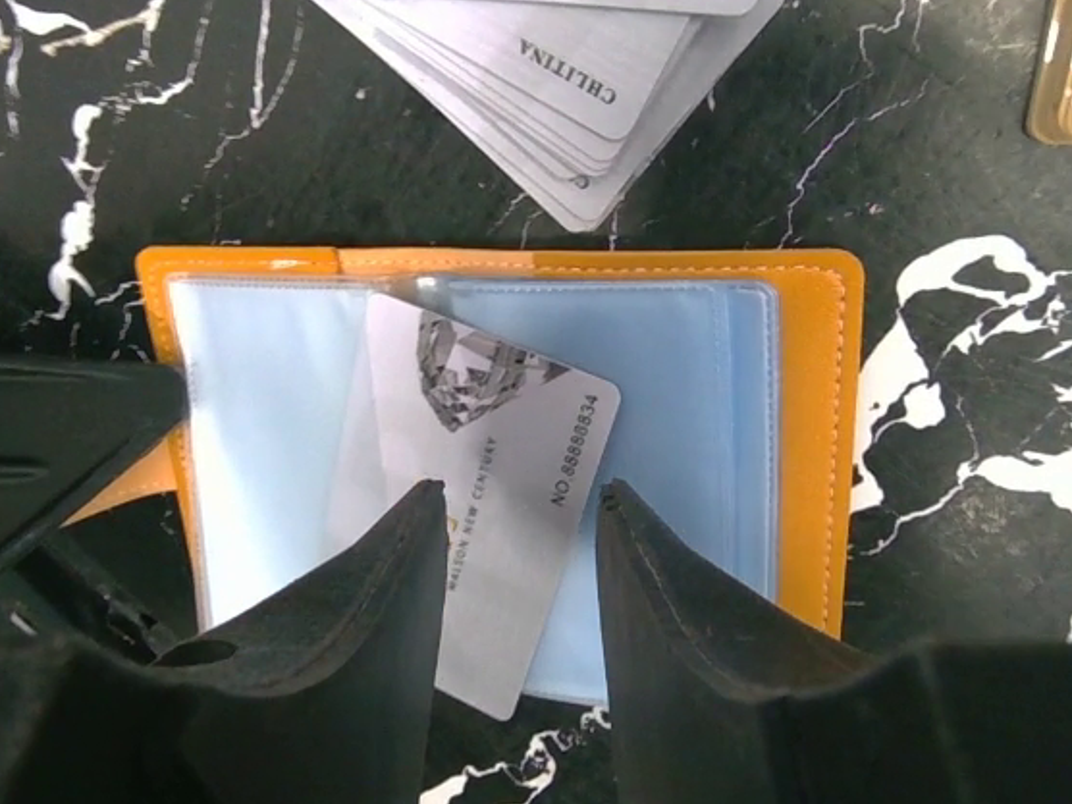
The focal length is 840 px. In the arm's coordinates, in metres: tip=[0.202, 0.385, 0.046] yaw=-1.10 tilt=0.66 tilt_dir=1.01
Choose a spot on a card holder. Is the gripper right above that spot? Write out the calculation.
Card holder: at (718, 330)
Spot straight below the gripper: (553, 457)
Error right in the image ~ 0.029 m
Error up in the image ~ 0.027 m
Image right, in the arm's axes = (cos(yaw), sin(yaw)) = (cos(-1.10), sin(-1.10)) = (0.454, -0.891)
Image up, in the arm's axes = (-sin(yaw), cos(yaw)) = (0.891, 0.454)
Move = error right * image right + error up * image up = 0.029 * (0.454, -0.891) + 0.027 * (0.891, 0.454) = (0.037, -0.014) m
Target = tip + move = (0.202, 0.385) + (0.037, -0.014) = (0.239, 0.371) m
Distance to move = sqrt(0.037**2 + (-0.014)**2) = 0.040 m
Lined up (within 0.02 m)? 0.040 >= 0.02, so no
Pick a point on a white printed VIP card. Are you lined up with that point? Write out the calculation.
White printed VIP card: at (490, 413)
Spot straight below the gripper: (553, 457)
Error right in the image ~ -0.013 m
Error up in the image ~ 0.008 m
Image right, in the arm's axes = (cos(yaw), sin(yaw)) = (cos(-1.10), sin(-1.10)) = (0.454, -0.891)
Image up, in the arm's axes = (-sin(yaw), cos(yaw)) = (0.891, 0.454)
Move = error right * image right + error up * image up = -0.013 * (0.454, -0.891) + 0.008 * (0.891, 0.454) = (0.001, 0.015) m
Target = tip + move = (0.202, 0.385) + (0.001, 0.015) = (0.203, 0.400) m
Distance to move = sqrt(0.001**2 + 0.015**2) = 0.015 m
Lined up (within 0.02 m)? 0.015 < 0.02, so yes
